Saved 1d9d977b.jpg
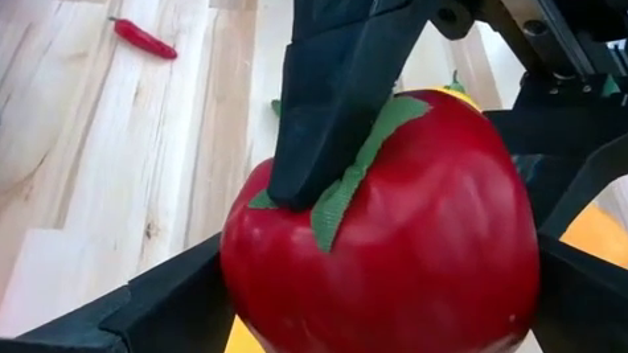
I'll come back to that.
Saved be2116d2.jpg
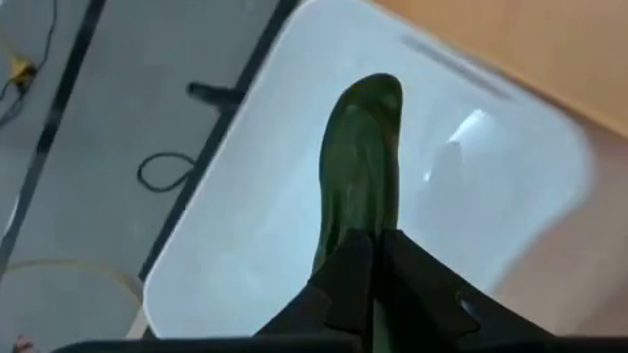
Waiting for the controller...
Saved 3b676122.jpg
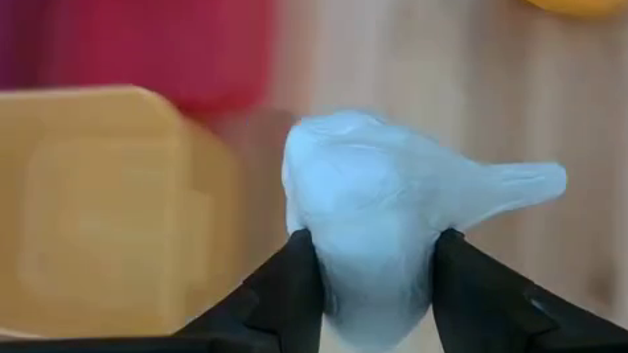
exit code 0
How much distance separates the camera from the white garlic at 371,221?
Relative to the camera, the white garlic at 371,221 sits at a depth of 3.6 inches.
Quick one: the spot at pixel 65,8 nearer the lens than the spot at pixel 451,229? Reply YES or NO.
NO
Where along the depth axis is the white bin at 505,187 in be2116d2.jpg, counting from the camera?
Seen from the camera, the white bin at 505,187 in be2116d2.jpg lies at a depth of 8.9 inches.
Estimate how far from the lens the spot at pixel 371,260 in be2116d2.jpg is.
The estimated depth of the spot at pixel 371,260 in be2116d2.jpg from the camera is 3.4 inches.
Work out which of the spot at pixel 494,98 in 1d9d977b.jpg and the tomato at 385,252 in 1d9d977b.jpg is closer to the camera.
Of the two, the spot at pixel 494,98 in 1d9d977b.jpg and the tomato at 385,252 in 1d9d977b.jpg, the one nearest the camera is the tomato at 385,252 in 1d9d977b.jpg.
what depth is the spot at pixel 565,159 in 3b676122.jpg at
In camera coordinates, the spot at pixel 565,159 in 3b676122.jpg has a depth of 8.5 inches.
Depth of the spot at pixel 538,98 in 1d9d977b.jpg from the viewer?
The camera depth at the spot at pixel 538,98 in 1d9d977b.jpg is 5.6 inches.
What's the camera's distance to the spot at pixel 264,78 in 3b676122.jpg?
The spot at pixel 264,78 in 3b676122.jpg is at a depth of 10.6 inches.
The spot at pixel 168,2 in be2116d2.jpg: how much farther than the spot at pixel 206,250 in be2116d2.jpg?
Relative to the camera, the spot at pixel 168,2 in be2116d2.jpg is deeper than the spot at pixel 206,250 in be2116d2.jpg by 44.5 inches.
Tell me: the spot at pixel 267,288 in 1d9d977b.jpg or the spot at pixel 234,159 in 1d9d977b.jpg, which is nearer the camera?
When the spot at pixel 267,288 in 1d9d977b.jpg and the spot at pixel 234,159 in 1d9d977b.jpg are compared by distance to the camera, the closer is the spot at pixel 267,288 in 1d9d977b.jpg.
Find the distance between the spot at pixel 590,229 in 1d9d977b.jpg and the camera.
The distance between the lens and the spot at pixel 590,229 in 1d9d977b.jpg is 10.1 inches.
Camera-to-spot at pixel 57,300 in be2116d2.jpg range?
The spot at pixel 57,300 in be2116d2.jpg sits 65.3 inches from the camera.
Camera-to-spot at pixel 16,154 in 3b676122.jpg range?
Along the camera's viewing axis, the spot at pixel 16,154 in 3b676122.jpg is 12.6 inches out.
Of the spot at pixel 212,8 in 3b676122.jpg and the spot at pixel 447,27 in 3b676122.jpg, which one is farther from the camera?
Of the spot at pixel 447,27 in 3b676122.jpg and the spot at pixel 212,8 in 3b676122.jpg, the one sitting further away is the spot at pixel 212,8 in 3b676122.jpg.
